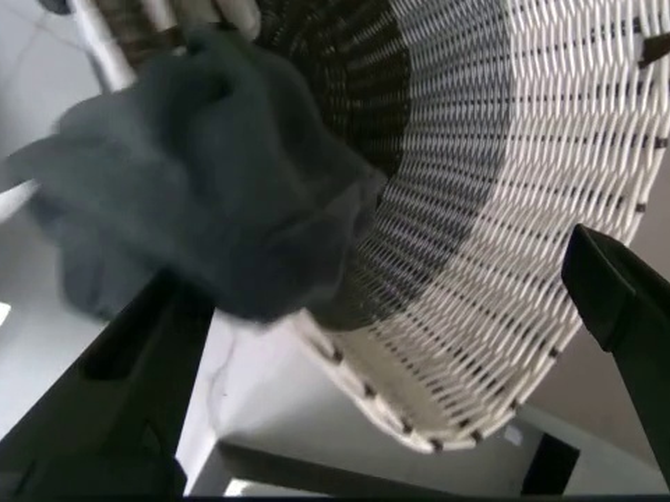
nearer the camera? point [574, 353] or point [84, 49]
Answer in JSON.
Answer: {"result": "point [84, 49]"}
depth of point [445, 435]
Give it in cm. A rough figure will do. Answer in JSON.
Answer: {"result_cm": 28}
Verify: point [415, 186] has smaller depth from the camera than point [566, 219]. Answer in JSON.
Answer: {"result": false}
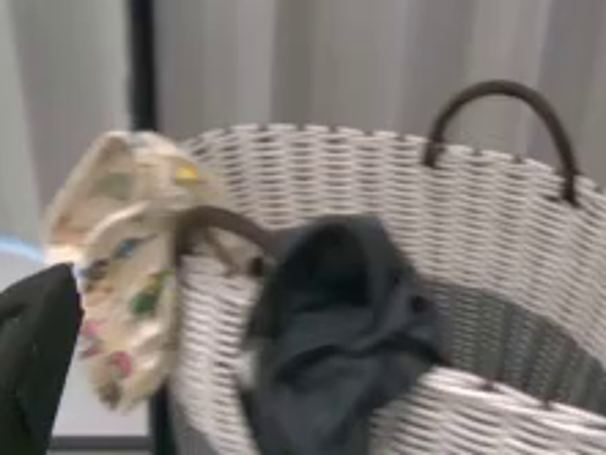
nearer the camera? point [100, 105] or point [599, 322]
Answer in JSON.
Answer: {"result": "point [599, 322]"}
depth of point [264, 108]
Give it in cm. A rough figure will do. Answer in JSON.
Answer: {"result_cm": 135}
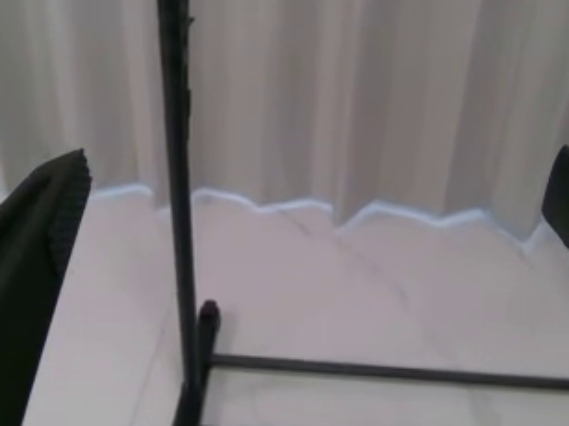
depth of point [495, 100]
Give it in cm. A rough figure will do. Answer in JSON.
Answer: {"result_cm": 127}
